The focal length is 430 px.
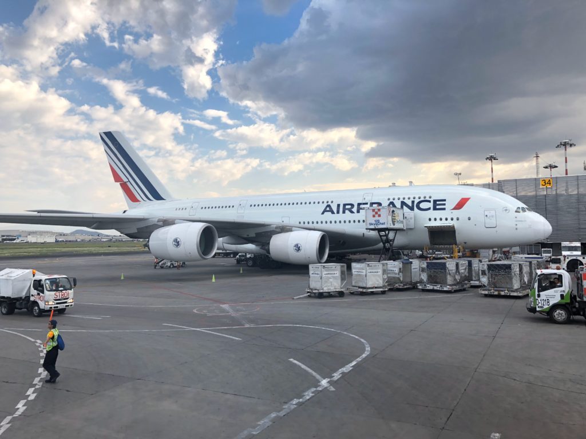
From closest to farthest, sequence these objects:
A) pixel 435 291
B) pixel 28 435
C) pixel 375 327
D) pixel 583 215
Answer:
pixel 28 435 → pixel 375 327 → pixel 435 291 → pixel 583 215

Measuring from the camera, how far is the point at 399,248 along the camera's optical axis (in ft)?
88.1

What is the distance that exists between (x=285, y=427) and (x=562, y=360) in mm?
6226

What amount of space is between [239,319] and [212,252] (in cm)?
1174

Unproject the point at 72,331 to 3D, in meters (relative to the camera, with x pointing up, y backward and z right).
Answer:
(-3.28, -12.57, -6.43)

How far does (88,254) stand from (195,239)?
50.8m

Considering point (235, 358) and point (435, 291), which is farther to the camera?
point (435, 291)

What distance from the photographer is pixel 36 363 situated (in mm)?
9430

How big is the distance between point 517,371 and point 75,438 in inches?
296

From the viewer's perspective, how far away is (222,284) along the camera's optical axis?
23984 mm

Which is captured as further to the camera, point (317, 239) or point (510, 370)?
point (317, 239)

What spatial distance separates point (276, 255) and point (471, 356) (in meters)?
17.8

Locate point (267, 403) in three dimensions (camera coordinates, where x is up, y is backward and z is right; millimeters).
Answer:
(-2935, -6855, -405)

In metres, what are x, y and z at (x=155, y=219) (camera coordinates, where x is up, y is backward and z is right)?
(0.02, -27.33, -8.69)

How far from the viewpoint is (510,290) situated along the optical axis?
1767 cm

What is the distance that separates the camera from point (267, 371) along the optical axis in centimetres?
850

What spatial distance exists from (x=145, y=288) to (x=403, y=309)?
14284mm

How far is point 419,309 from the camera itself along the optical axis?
15.2 metres

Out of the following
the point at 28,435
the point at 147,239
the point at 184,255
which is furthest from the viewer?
the point at 147,239

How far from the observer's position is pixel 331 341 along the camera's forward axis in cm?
1077

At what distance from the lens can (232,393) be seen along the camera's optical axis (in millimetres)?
7340

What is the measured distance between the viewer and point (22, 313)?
16.0 metres

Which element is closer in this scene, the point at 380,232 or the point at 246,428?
the point at 246,428
